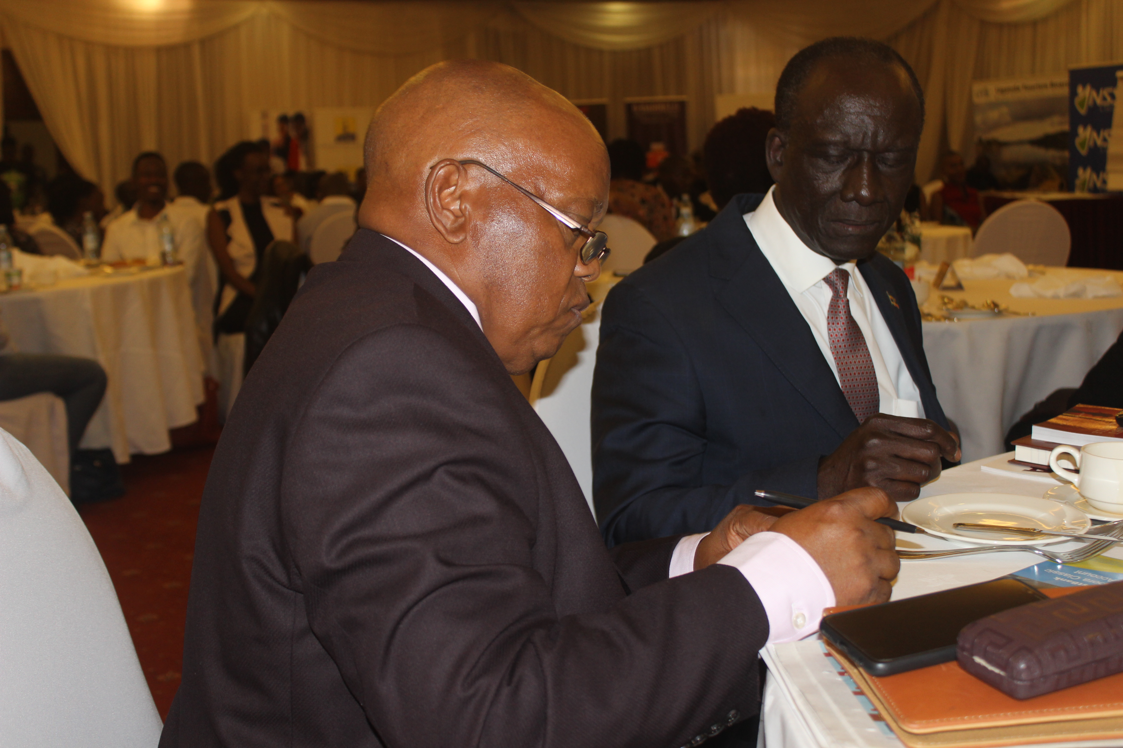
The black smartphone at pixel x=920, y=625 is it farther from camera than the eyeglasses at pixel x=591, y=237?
No.

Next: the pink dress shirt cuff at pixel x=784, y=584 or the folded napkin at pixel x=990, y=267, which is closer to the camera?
The pink dress shirt cuff, I think.

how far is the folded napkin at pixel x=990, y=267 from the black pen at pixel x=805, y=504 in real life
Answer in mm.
The distance is about 2060 millimetres.

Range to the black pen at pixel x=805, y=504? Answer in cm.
Its depth is about 112.3 centimetres.

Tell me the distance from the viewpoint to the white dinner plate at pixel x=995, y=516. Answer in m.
Approximately 1.094 metres.

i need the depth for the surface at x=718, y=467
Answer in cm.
141.0 centimetres from the camera.

